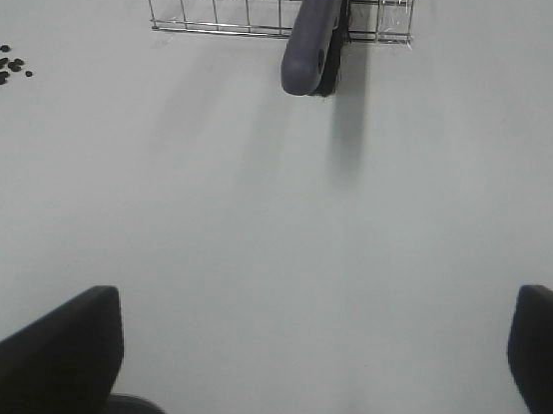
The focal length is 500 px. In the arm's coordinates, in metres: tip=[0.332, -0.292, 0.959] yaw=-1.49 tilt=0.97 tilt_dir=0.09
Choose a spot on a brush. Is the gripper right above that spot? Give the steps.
Brush: pixel (316, 30)
Where the gripper would land: below the image
Error right in the image ≈ 0.004 m
Error up in the image ≈ 0.251 m
Image right, in the arm's axes = (cos(yaw), sin(yaw)) = (cos(-1.49), sin(-1.49)) = (0.081, -0.997)
Image up, in the arm's axes = (-sin(yaw), cos(yaw)) = (0.997, 0.081)
Move = error right * image right + error up * image up = 0.004 * (0.081, -0.997) + 0.251 * (0.997, 0.081) = (0.251, 0.016) m
Target = tip + move = (0.332, -0.292) + (0.251, 0.016) = (0.583, -0.276) m
Length of the move = sqrt(0.251^2 + 0.016^2) = 0.252 m
Lined up (within 0.02 m)? 0.252 >= 0.02, so no
